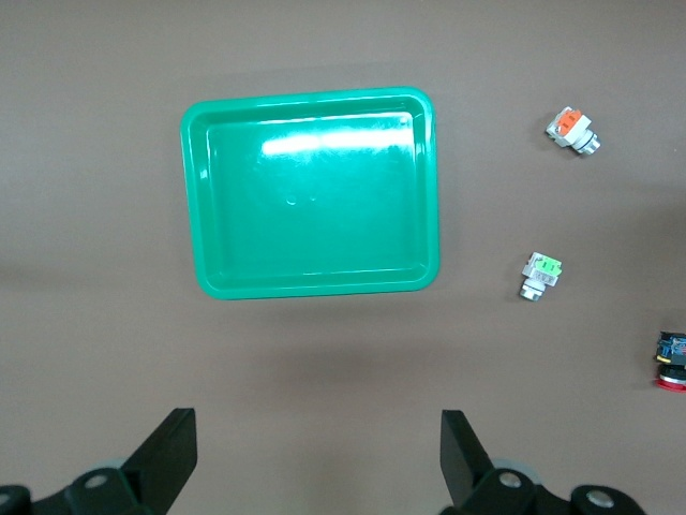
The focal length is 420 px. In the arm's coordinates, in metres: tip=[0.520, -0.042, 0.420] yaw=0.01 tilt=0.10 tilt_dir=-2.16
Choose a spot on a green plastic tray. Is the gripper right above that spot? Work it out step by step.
Green plastic tray: at (313, 195)
Going straight down, the gripper lands at: (355, 256)
Error right in the picture ≈ -0.056 m
Error up in the picture ≈ 0.085 m
Picture right, in the arm's axes = (cos(yaw), sin(yaw)) = (cos(0.01), sin(0.01)) = (1.000, 0.010)
Picture up, in the arm's axes = (-sin(yaw), cos(yaw)) = (-0.010, 1.000)
Move = error right · picture right + error up · picture up = -0.056 · (1.000, 0.010) + 0.085 · (-0.010, 1.000) = (-0.057, 0.084) m
New position = tip + move = (0.520, -0.042) + (-0.057, 0.084) = (0.463, 0.042) m
Length of the move = √((-0.057)² + 0.084²) = 0.102 m
Lined up (within 0.02 m)? 0.102 ≥ 0.02, so no
